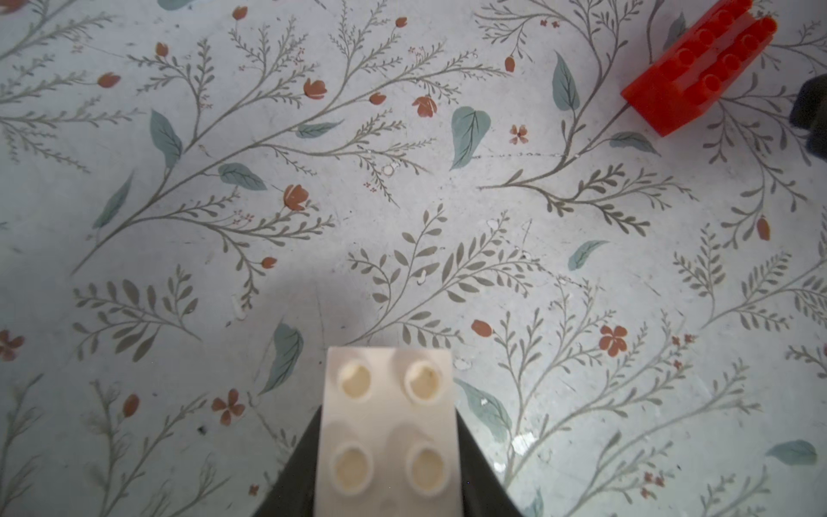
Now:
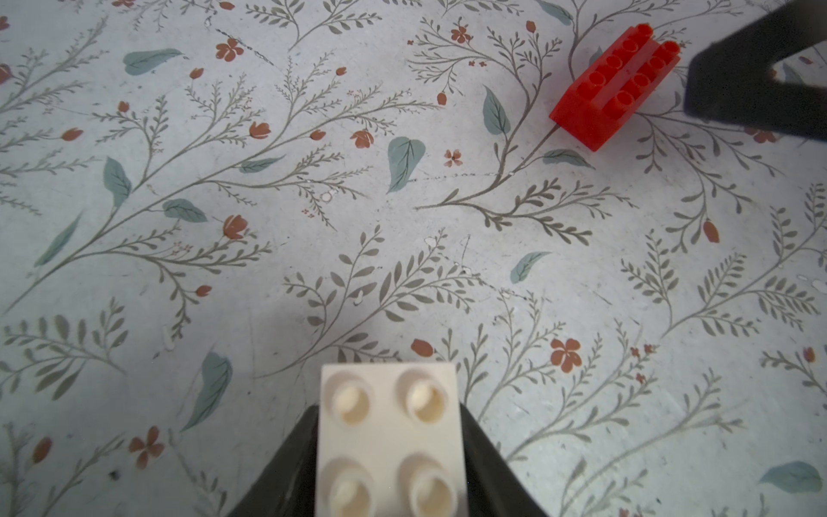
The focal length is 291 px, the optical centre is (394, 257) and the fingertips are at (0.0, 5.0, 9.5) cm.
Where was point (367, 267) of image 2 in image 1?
[430, 247]
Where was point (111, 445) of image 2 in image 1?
[195, 404]
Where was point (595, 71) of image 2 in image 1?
[684, 47]
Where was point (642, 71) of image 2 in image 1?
[734, 52]
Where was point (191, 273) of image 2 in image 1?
[255, 243]
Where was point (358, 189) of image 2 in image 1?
[420, 164]
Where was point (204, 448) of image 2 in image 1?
[282, 410]
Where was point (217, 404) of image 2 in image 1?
[291, 372]
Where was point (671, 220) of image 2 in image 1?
[727, 215]
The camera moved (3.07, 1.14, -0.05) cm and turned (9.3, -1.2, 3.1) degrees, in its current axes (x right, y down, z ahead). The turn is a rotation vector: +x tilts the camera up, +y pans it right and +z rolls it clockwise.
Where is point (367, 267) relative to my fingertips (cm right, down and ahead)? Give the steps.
In image 1: (430, 247)
Lens distortion: small
Corrected for the turn = (430, 247) rotated by (-9.3, 1.2, -3.1) degrees = (437, 292)
Disparity in x = 437 - 367 = 70 px
Pixels from centre = 437 - 394 = 43 px
Depth = (focal length * move right - pixels from centre * move ahead) / disparity = (291 * 3.07 - 43 * (-0.05)) / 70 = (893.37 - (-2.15)) / 70 = 895.52 / 70 = 12.8 cm
Right of the camera = (x - centre x) * depth / focal length = (367 - 394) * 12.8 / 291 = -1.2 cm
Down from the camera = (y - centre y) * depth / focal length = (267 - 257) * 12.8 / 291 = 0.4 cm
From the fingertips = (right, down, depth) - fingertips = (-1.2, 0.4, 12.8) - (0.0, 5.0, 9.5) = (-1.2, -4.6, 3.3) cm
Between the fingers? no
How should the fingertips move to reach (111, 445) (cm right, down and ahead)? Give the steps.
In image 1: (195, 404)
Lens distortion: small
Corrected for the turn = (195, 404) rotated by (-9.3, 1.2, -3.1) degrees = (194, 478)
Disparity in x = 194 - 111 = 83 px
Pixels from centre = 194 - 394 = -200 px
Depth = (focal length * move right - pixels from centre * move ahead) / disparity = (291 * 3.07 - (-200) * (-0.05)) / 83 = (893.37 - 10) / 83 = 883.37 / 83 = 10.6 cm
Right of the camera: about -10.3 cm
Down from the camera: about 6.5 cm
From the fingertips = (right, down, depth) - fingertips = (-10.3, 6.5, 10.6) - (0.0, 5.0, 9.5) = (-10.3, 1.5, 1.1) cm
Between the fingers? no
